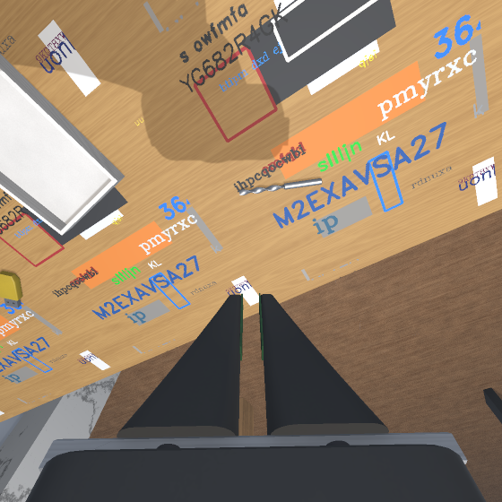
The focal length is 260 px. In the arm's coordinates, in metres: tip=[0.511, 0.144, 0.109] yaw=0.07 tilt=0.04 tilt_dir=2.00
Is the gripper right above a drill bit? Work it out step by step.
Drill bit: pixel (284, 186)
Spot straight below the gripper: (251, 199)
Gap right in the image: about 0.026 m
Gap up in the image: about 0.012 m
Image right, in the arm's axes = (cos(yaw), sin(yaw)) = (cos(0.07), sin(0.07)) = (0.998, 0.070)
Image up, in the arm's axes = (-sin(yaw), cos(yaw)) = (-0.070, 0.998)
Move = gap right * image right + gap up * image up = 0.026 * (0.998, 0.070) + 0.012 * (-0.070, 0.998) = (0.025, 0.014) m
Target = tip + move = (0.511, 0.144) + (0.025, 0.014) = (0.536, 0.158) m
Length of the move = sqrt(0.025^2 + 0.014^2) = 0.029 m
Lined up (within 0.02 m)? 0.029 >= 0.02, so no
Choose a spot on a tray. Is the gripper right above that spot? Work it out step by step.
Tray: pixel (47, 156)
Spot straight below the gripper: (251, 199)
Gap right in the image: about -0.152 m
Gap up in the image: about 0.036 m
Image right, in the arm's axes = (cos(yaw), sin(yaw)) = (cos(0.07), sin(0.07)) = (0.998, 0.070)
Image up, in the arm's axes = (-sin(yaw), cos(yaw)) = (-0.070, 0.998)
Move = gap right * image right + gap up * image up = -0.152 * (0.998, 0.070) + 0.036 * (-0.070, 0.998) = (-0.154, 0.025) m
Target = tip + move = (0.511, 0.144) + (-0.154, 0.025) = (0.357, 0.169) m
Length of the move = sqrt((-0.154)^2 + 0.025^2) = 0.156 m
Lined up (within 0.02 m)? 0.156 >= 0.02, so no
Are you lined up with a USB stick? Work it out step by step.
USB stick: pixel (11, 289)
Spot straight below the gripper: (251, 199)
Gap right in the image: about -0.236 m
Gap up in the image: about -0.087 m
Image right, in the arm's axes = (cos(yaw), sin(yaw)) = (cos(0.07), sin(0.07)) = (0.998, 0.070)
Image up, in the arm's axes = (-sin(yaw), cos(yaw)) = (-0.070, 0.998)
Move = gap right * image right + gap up * image up = -0.236 * (0.998, 0.070) + (-0.087) * (-0.070, 0.998) = (-0.229, -0.103) m
Target = tip + move = (0.511, 0.144) + (-0.229, -0.103) = (0.282, 0.041) m
Length of the move = sqrt((-0.229)^2 + (-0.103)^2) = 0.251 m
Lined up (within 0.02 m)? 0.251 >= 0.02, so no
